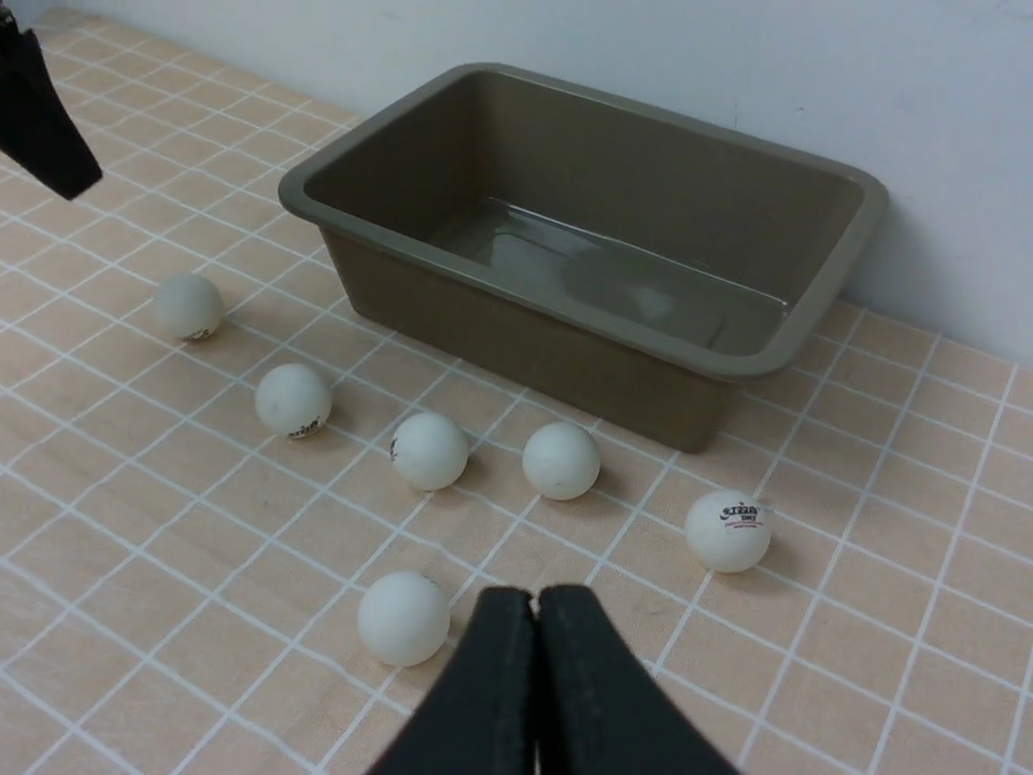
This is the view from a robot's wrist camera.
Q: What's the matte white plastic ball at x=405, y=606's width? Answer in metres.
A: roughly 0.039 m
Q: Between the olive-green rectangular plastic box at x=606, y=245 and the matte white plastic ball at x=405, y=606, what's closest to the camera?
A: Going with the matte white plastic ball.
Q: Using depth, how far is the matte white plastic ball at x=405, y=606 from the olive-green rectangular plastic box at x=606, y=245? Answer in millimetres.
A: It's about 354 mm.
